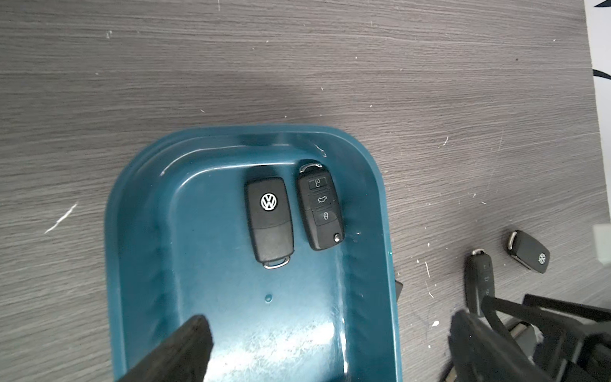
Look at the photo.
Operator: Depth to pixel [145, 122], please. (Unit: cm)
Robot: 20.1
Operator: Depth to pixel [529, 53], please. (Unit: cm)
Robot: 34.1
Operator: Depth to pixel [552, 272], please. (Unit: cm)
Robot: 34.1
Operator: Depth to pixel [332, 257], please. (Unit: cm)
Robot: 23.5
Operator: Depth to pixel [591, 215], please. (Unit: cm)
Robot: 37.7
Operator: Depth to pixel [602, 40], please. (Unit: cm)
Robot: 39.9
